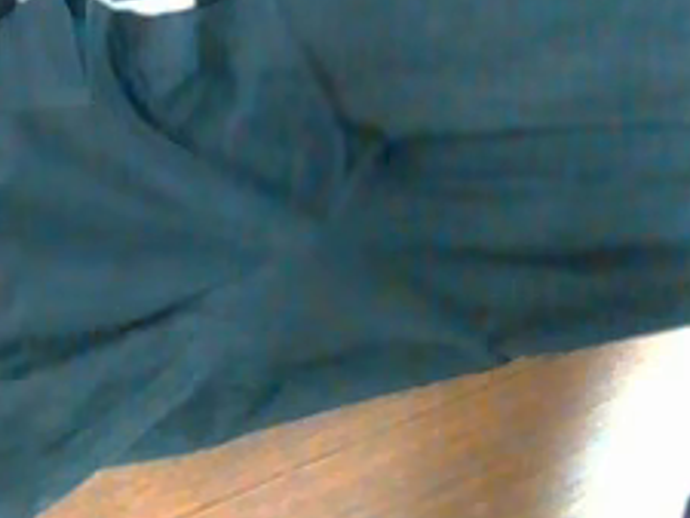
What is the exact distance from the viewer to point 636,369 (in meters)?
0.485

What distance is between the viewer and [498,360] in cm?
45.2

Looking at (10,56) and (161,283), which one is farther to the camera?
(161,283)

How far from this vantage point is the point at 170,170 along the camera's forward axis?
16.24 inches

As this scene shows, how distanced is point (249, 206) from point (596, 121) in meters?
0.180

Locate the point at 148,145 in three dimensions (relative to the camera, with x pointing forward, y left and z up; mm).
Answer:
(411, 83, 48)

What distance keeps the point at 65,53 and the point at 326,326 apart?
15.8 cm

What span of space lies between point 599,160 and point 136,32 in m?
0.225

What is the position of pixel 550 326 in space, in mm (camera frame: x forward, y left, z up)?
(462, -89, -29)

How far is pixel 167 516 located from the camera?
0.413 metres

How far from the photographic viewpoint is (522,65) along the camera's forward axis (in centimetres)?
48.8

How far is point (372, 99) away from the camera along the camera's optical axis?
0.459m

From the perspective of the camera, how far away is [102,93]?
410 millimetres

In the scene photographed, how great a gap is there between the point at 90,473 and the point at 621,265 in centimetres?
25.7

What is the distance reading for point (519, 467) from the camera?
461 mm

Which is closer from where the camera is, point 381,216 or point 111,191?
point 111,191

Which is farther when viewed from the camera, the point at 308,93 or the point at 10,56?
the point at 308,93

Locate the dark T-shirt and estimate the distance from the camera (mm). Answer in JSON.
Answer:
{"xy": [501, 10], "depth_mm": 490}
